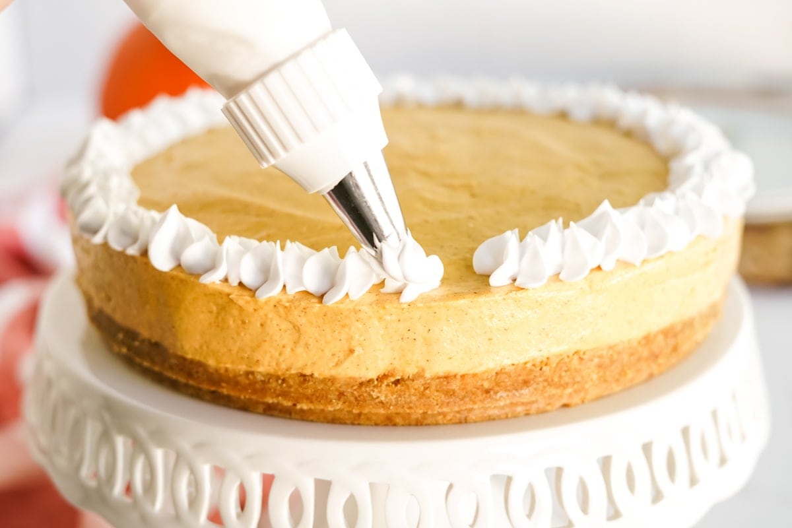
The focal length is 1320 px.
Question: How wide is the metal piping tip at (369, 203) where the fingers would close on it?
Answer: 18 mm.

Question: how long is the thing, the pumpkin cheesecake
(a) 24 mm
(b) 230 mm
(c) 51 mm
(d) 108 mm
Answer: (b) 230 mm

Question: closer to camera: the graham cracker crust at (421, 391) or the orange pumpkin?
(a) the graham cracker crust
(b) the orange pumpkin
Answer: (a) the graham cracker crust

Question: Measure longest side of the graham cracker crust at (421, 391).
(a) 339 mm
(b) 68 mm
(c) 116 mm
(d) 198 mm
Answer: (d) 198 mm

